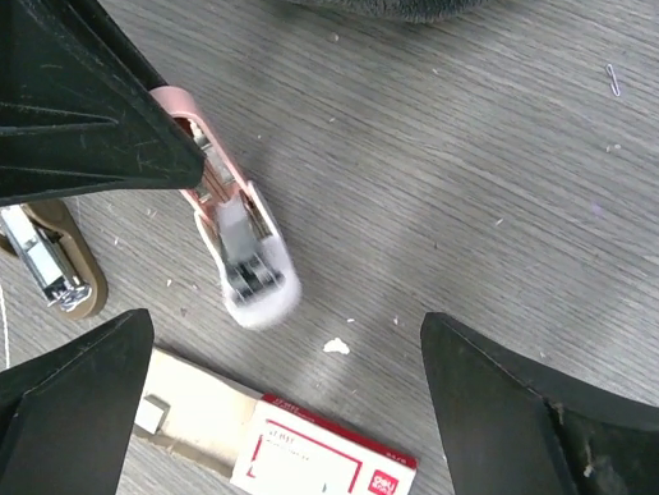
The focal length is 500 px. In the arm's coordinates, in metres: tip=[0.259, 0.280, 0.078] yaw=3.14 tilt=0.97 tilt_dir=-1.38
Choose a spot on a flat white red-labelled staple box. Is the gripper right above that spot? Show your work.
Flat white red-labelled staple box: at (323, 468)
Going straight down, the gripper lands at: (328, 316)
Error right in the picture ≈ -0.001 m
Error up in the picture ≈ -0.061 m
Picture right, in the arm's axes = (cos(yaw), sin(yaw)) = (cos(3.14), sin(3.14)) = (-1.000, 0.002)
Picture up, in the arm's axes = (-sin(yaw), cos(yaw)) = (-0.002, -1.000)
Move = error right · picture right + error up · picture up = -0.001 · (-1.000, 0.002) + (-0.061) · (-0.002, -1.000) = (0.001, 0.061) m
New position = tip + move = (0.259, 0.280) + (0.001, 0.061) = (0.260, 0.341) m
Distance to move = √(0.001² + 0.061²) = 0.061 m
Lined up (within 0.02 m)? 0.061 ≥ 0.02, so no
